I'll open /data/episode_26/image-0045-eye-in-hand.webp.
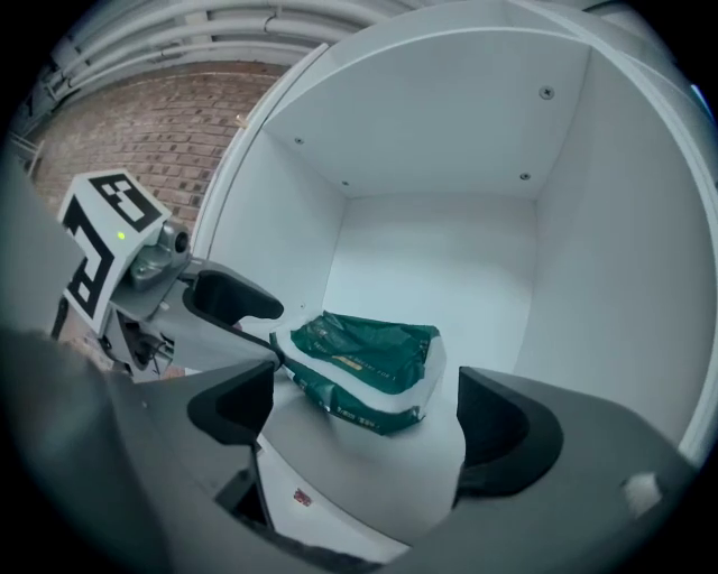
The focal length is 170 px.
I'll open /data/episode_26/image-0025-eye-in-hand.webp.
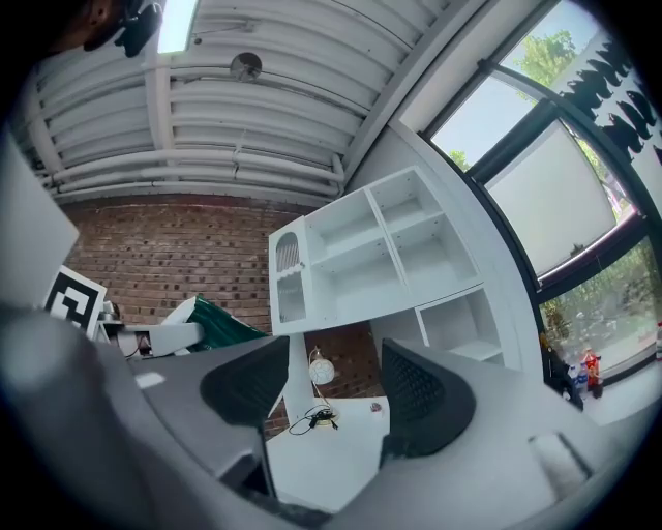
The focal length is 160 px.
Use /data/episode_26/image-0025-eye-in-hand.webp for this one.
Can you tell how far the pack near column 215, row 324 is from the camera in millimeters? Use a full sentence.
The camera's distance to the pack near column 215, row 324 comes out to 154 millimeters.
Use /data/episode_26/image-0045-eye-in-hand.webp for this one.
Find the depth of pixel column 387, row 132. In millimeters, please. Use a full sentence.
The camera is separated from pixel column 387, row 132 by 169 millimeters.
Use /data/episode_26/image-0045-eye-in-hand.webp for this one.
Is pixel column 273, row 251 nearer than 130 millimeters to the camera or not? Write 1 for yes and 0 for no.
0
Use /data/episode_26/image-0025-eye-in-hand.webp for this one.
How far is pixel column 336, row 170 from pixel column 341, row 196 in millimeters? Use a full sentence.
A straight line from pixel column 336, row 170 to pixel column 341, row 196 would be 319 millimeters long.
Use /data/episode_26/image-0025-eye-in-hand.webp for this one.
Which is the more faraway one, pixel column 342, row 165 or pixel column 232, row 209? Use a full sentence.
Between pixel column 232, row 209 and pixel column 342, row 165, the one that lies farther from the camera is pixel column 342, row 165.
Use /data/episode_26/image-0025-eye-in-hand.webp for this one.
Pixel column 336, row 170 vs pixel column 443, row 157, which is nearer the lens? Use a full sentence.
Of pixel column 443, row 157 and pixel column 336, row 170, the one nearer the lens is pixel column 443, row 157.
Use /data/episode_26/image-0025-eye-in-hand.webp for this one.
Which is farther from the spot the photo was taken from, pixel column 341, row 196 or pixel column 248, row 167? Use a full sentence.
Comparing pixel column 341, row 196 with pixel column 248, row 167, the object at greater depth is pixel column 341, row 196.
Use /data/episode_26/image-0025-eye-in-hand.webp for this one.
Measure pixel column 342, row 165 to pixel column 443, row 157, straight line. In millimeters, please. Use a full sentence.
Pixel column 342, row 165 and pixel column 443, row 157 sit about 973 millimeters from each other.
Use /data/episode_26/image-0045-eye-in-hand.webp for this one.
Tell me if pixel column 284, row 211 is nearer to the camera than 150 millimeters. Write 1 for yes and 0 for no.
0
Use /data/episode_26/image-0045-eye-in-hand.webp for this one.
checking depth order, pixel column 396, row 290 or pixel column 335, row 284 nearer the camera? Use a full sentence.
Out of pixel column 396, row 290 and pixel column 335, row 284, closest to the camera is pixel column 396, row 290.
